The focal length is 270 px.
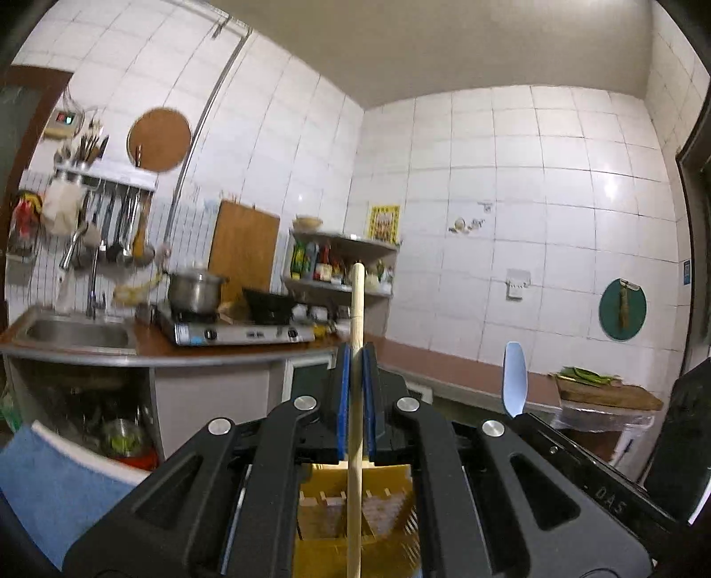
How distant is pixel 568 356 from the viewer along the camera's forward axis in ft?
3.818

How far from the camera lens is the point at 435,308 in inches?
67.09

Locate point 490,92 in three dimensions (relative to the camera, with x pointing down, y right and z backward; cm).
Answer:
(-146.3, 103.4, -153.2)

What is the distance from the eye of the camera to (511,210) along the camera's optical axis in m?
1.453

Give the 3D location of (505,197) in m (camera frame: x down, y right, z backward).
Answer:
(-0.541, 0.937, -1.483)

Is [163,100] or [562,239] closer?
[163,100]

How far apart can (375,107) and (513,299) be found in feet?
6.665

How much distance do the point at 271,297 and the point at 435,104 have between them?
1924mm

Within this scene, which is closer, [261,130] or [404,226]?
[261,130]

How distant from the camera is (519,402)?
152mm

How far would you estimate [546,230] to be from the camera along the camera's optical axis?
4.310 feet

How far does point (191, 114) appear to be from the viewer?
109.4 cm

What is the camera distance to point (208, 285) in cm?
100.7

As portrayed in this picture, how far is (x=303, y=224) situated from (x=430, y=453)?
180.5 cm

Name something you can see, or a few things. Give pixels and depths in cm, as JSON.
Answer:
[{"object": "steel pot", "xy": [194, 291], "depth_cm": 96.6}]

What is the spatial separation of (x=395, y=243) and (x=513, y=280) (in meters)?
0.859

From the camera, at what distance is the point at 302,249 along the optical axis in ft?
5.980
